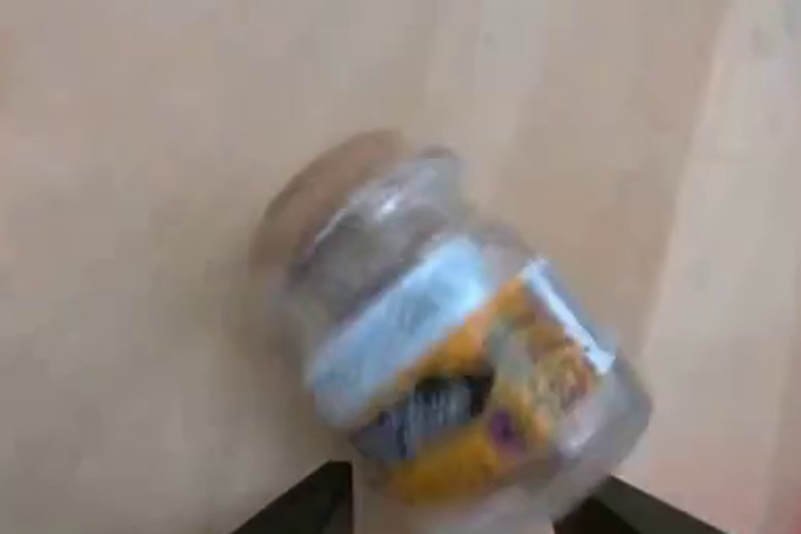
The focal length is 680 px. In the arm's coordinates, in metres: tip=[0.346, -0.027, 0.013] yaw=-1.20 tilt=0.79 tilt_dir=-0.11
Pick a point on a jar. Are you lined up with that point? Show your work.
Jar: at (449, 416)
Where the gripper would land if it went straight down: (450, 484)
Gap right in the image ≈ -0.009 m
Gap up in the image ≈ 0.007 m
Image right, in the arm's axes = (cos(yaw), sin(yaw)) = (cos(-1.20), sin(-1.20)) = (0.362, -0.932)
Image up, in the arm's axes = (-sin(yaw), cos(yaw)) = (0.932, 0.362)
Move = gap right × image right + gap up × image up = -0.009 × (0.362, -0.932) + 0.007 × (0.932, 0.362) = (0.003, 0.011) m
Goal = tip + move = (0.346, -0.027) + (0.003, 0.011) = (0.349, -0.016) m
Distance to move = √(0.003² + 0.011²) = 0.011 m
Lined up (within 0.02 m)? 0.011 < 0.02, so yes
